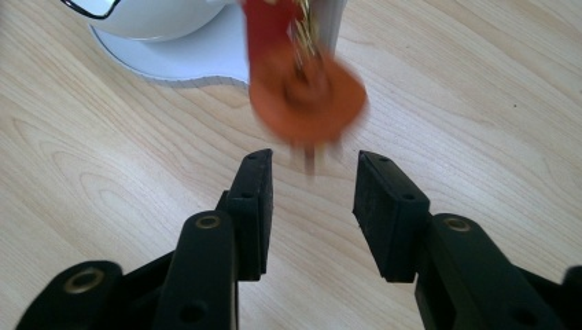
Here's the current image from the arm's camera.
is the red-orange round tag near x=306, y=94 more distant from the lens than point x=449, y=176
Write 1 for yes and 0 for no.
=> 0
How much distance separates the camera from point x=475, y=36, in m?
=> About 0.24 m
How far away does point x=155, y=47 sit from the point where this was shot, in m?
=> About 0.23 m
Report the depth value at point x=199, y=183. I need it in m.
=> About 0.23 m
Guess how far point x=30, y=213 is from the lens. I need it in m.
=> About 0.24 m
